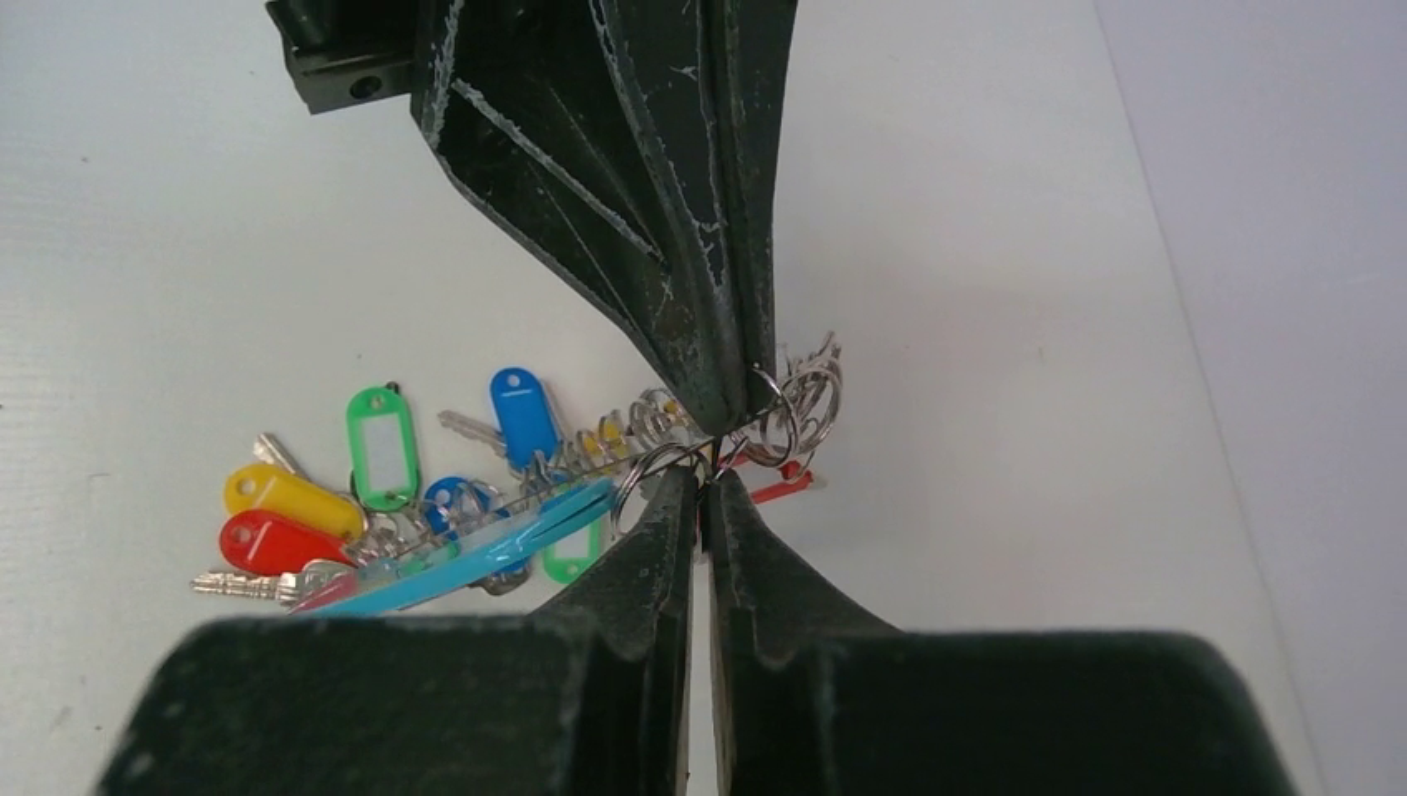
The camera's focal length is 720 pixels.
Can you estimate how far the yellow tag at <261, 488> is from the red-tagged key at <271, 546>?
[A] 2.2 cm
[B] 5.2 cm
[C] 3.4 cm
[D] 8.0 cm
A
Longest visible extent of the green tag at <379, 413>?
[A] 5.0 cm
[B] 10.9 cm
A
